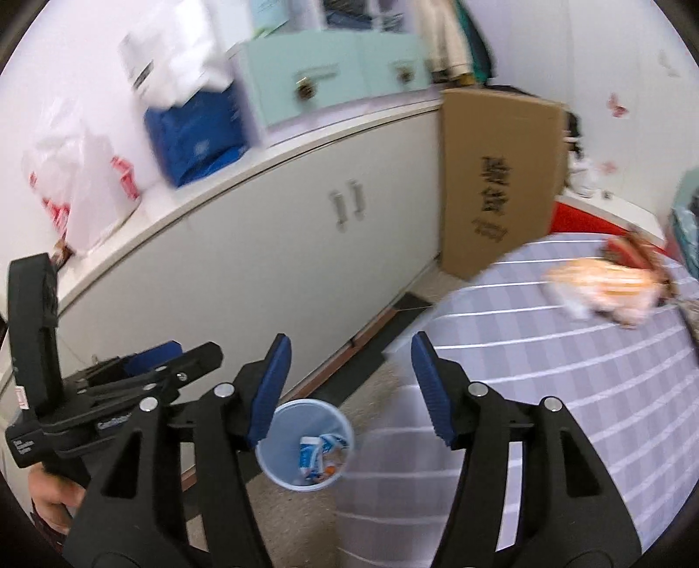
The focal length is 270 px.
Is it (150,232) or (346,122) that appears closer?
(150,232)

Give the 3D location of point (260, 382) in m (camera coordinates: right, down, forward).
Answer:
(-0.031, 0.038, 0.082)

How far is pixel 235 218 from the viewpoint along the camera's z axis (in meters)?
0.502

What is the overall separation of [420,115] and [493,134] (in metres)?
0.255

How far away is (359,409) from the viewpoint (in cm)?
83.2

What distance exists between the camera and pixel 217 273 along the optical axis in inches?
20.27

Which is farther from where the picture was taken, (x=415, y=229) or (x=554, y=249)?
(x=415, y=229)

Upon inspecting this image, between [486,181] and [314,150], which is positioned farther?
[486,181]

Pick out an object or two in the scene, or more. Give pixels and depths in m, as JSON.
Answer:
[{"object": "large cardboard sheet", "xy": [497, 184], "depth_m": 0.819}, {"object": "grey checked tablecloth", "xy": [545, 372], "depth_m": 0.159}, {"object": "pale blue trash bin", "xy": [304, 446], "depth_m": 0.694}, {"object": "white cabinet", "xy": [262, 271], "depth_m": 0.599}]

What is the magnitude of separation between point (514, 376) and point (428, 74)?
1.100 metres

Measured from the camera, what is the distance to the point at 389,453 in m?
0.145

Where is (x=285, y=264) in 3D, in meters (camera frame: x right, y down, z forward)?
(-0.160, -0.015, 0.638)

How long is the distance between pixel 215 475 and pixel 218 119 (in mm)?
681

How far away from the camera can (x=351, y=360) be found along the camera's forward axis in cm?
99.4

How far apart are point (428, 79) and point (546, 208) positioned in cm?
66.4

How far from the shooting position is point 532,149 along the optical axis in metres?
0.650

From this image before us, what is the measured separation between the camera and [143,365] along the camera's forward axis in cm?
16.1

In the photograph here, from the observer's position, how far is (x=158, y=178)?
0.686 meters
